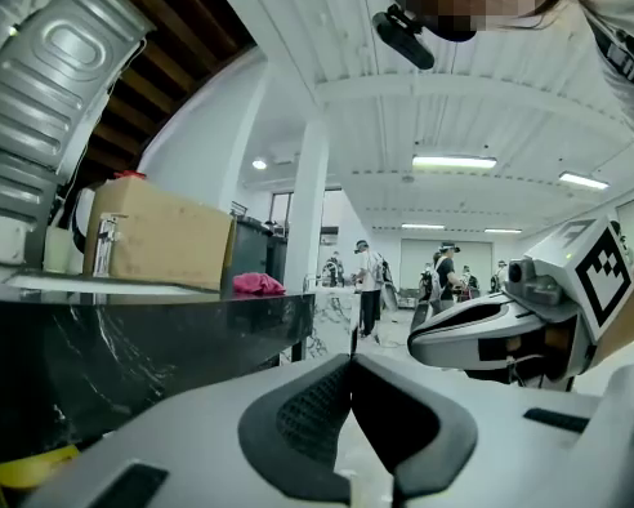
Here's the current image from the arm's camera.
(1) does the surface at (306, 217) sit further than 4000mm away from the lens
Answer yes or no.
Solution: no
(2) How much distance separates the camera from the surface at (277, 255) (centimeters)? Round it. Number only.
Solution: 203
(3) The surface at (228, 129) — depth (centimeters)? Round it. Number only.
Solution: 127
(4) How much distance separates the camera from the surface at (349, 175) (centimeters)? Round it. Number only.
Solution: 336
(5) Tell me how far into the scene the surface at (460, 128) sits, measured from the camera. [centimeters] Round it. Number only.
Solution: 179
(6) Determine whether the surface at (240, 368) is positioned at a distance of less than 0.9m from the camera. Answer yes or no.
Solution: yes
